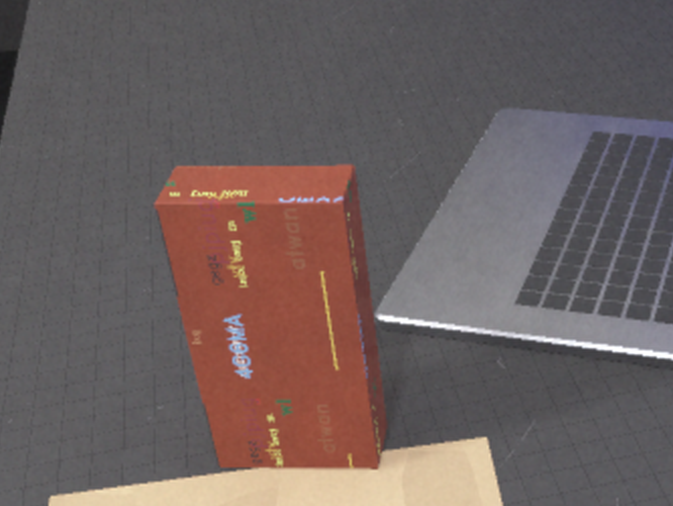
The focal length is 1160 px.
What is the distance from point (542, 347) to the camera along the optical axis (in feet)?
2.46

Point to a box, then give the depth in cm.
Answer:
(277, 312), 62.7 cm

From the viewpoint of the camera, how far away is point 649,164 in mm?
924

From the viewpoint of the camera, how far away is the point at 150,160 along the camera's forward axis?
1.05 m

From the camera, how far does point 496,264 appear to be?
82.8 centimetres

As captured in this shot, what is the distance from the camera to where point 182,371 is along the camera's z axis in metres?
0.78

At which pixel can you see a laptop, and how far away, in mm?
(629, 211), 869 mm

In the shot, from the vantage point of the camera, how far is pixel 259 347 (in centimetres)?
64.2

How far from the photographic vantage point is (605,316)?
75.9 cm

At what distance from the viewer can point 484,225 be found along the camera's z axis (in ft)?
2.87
